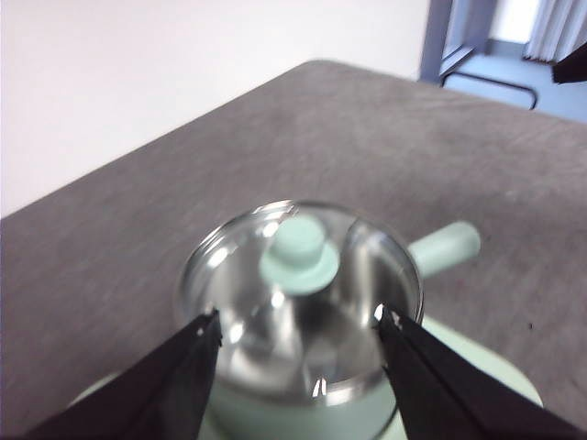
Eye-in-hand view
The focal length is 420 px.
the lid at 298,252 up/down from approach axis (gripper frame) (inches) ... down 1.3
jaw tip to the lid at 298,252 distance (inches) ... 5.0
